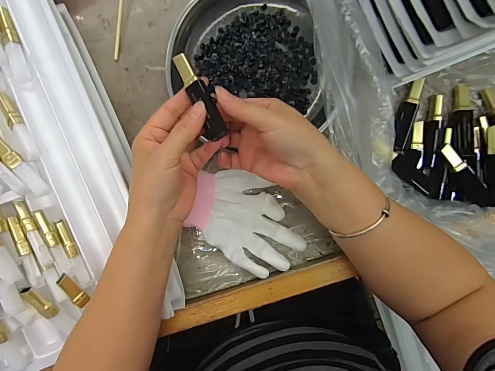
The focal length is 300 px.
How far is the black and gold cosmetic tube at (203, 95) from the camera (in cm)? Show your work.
Edge pixels: (182, 53), (215, 141)
True size ≈ 8.4 cm
Size in pixels = √((215 − 182)² + (141 − 53)²) = 94 px
Depth = focal length × true size ÷ size in pixels = 300 × 8.4 ÷ 94 = 26.8 cm
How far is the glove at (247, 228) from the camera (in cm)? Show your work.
Edge pixels: (200, 171), (304, 250)
True size ≈ 15.6 cm
Size in pixels = √((304 − 200)² + (250 − 171)²) = 131 px
Depth = focal length × true size ÷ size in pixels = 300 × 15.6 ÷ 131 = 35.7 cm
